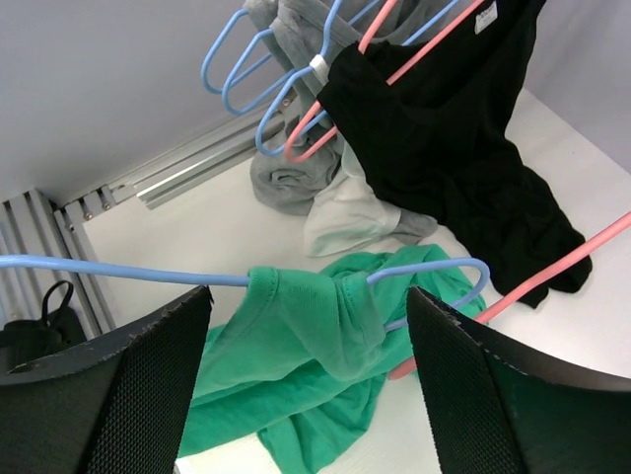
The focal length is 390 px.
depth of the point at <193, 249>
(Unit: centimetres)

Approximately 52.9 cm.

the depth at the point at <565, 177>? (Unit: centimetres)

Approximately 55.6 cm.

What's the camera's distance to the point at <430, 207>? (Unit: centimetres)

Approximately 50.4 cm.

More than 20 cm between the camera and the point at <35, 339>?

Yes.

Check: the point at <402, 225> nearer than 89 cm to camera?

Yes.

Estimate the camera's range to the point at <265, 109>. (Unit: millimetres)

Approximately 583 mm.

